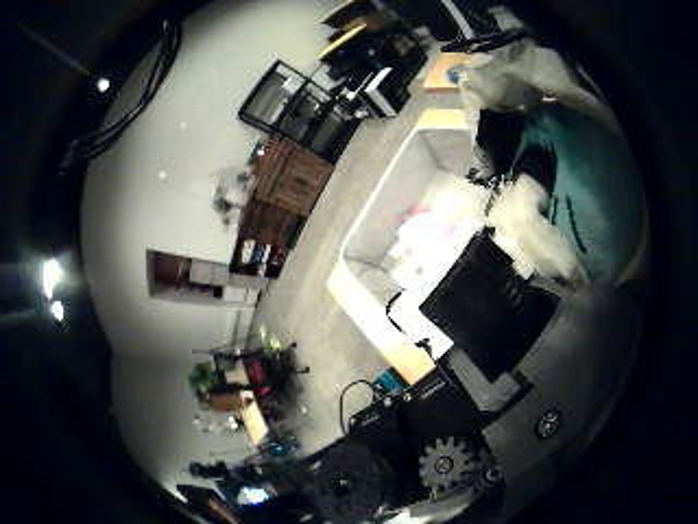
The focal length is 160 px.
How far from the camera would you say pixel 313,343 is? 176.4 cm
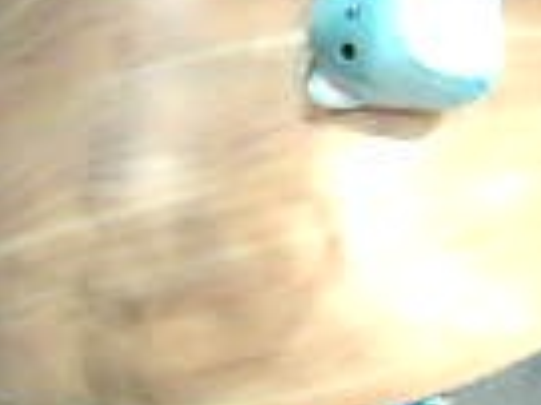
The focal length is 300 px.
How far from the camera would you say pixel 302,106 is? 22.7 cm
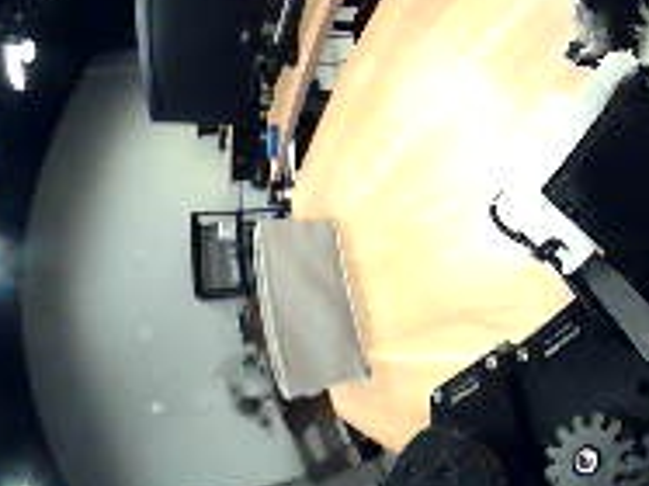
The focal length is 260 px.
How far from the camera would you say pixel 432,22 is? 22.9 cm
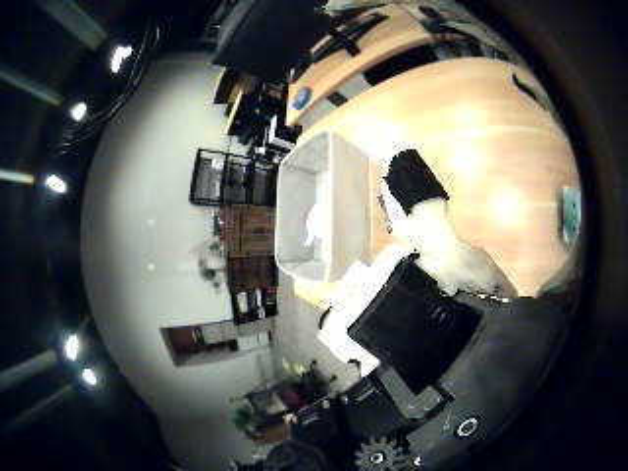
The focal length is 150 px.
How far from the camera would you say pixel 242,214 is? 213.3 cm
